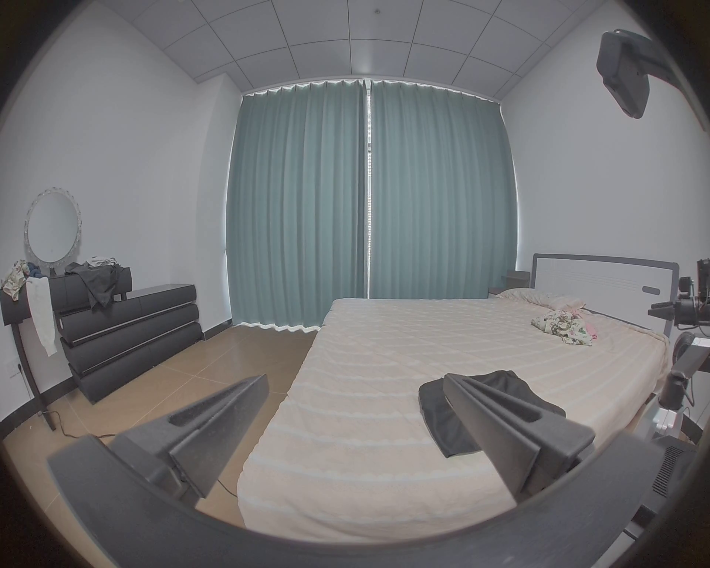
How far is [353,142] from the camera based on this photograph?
1716mm

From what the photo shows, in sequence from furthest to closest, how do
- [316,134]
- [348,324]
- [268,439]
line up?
1. [316,134]
2. [348,324]
3. [268,439]

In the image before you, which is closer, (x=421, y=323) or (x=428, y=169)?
(x=421, y=323)

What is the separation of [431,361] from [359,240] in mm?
1465

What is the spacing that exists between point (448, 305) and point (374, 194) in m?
1.24

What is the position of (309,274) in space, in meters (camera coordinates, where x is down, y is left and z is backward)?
(-0.100, 0.468, -1.962)

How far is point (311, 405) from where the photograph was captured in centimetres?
39.7

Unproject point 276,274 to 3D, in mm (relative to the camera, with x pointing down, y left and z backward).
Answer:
(-107, 838, -1965)

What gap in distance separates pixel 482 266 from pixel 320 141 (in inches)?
87.83

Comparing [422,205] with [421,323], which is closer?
[421,323]

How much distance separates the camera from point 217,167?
154.7cm

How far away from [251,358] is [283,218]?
4.488ft

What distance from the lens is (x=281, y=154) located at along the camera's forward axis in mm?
1750

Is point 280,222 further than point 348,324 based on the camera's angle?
Yes

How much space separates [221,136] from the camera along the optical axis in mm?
1483

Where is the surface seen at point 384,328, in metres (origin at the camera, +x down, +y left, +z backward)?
(0.217, -0.148, -0.928)

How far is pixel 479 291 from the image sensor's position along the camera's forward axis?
76.75 inches

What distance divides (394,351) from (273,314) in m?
1.74

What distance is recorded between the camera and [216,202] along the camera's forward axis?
1641mm

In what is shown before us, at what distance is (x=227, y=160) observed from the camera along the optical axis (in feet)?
5.52

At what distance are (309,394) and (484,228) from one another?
89.48 inches

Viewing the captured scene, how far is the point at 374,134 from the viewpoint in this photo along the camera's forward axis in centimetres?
168.6

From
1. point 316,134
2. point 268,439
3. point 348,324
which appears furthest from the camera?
point 316,134
